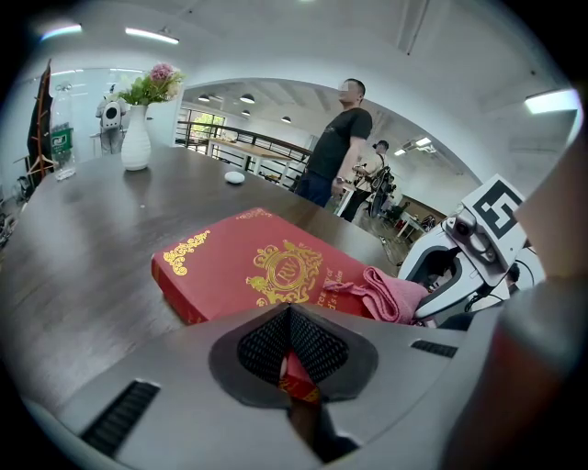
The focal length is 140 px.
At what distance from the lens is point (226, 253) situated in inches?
5.10

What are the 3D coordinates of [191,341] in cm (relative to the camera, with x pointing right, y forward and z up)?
(-4.5, 4.5, -5.0)

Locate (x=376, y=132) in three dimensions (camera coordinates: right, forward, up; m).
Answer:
(3.147, 3.877, 3.717)

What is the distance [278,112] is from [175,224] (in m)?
6.09

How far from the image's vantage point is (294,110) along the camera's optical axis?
410.6 centimetres

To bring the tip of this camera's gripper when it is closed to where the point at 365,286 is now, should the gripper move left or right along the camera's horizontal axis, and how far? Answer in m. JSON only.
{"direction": "right", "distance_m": 0.085}

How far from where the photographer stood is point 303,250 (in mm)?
180

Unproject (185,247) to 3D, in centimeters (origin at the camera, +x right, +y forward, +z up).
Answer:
(-10.0, 11.3, -1.3)

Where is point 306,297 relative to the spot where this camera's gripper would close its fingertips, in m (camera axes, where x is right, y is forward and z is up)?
(0.008, 0.015, -0.008)

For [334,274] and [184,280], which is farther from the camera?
[334,274]

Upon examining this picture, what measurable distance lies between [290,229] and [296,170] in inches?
94.41

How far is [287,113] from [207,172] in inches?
225.98

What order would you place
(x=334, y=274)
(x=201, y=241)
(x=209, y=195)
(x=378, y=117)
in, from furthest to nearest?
(x=378, y=117)
(x=209, y=195)
(x=334, y=274)
(x=201, y=241)

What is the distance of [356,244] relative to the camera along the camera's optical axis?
356 millimetres

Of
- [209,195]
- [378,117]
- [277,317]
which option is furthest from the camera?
[378,117]

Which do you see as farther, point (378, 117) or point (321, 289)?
point (378, 117)

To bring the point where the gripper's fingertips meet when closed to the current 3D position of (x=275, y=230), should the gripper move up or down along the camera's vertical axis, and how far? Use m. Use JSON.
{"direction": "up", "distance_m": 0.058}

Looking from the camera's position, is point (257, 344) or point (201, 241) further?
point (201, 241)

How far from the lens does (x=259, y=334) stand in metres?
0.07

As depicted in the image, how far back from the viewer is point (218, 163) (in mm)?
536

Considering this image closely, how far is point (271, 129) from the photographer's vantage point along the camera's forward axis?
458.2cm

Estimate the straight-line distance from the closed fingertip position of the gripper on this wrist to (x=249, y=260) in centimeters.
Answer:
6.1

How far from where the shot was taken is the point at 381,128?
12.143 ft

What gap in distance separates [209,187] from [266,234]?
271 mm

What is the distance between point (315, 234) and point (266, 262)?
0.648ft

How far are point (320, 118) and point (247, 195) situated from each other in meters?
5.75

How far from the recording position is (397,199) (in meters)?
4.63
